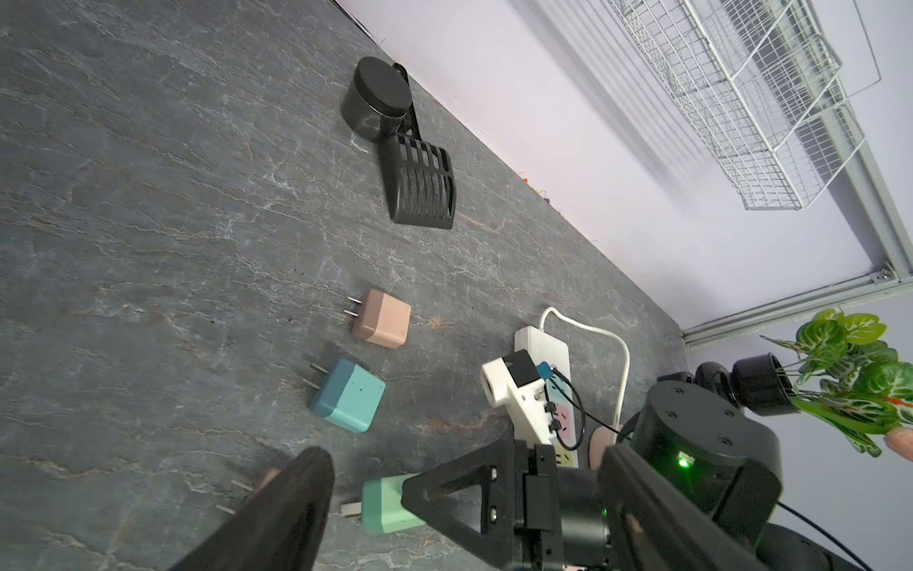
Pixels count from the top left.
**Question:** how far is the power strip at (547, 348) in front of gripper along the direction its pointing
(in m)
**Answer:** 0.267 m.

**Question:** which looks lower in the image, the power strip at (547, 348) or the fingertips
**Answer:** The fingertips.

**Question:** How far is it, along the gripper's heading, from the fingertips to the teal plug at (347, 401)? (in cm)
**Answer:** 11.8 cm.

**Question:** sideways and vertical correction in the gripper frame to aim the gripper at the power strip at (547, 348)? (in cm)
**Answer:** 11.1 cm right, 16.7 cm down.

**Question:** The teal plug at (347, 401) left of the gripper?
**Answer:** Yep.

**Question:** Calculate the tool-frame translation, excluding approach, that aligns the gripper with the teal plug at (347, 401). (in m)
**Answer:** 0.087 m left, 0.100 m down.

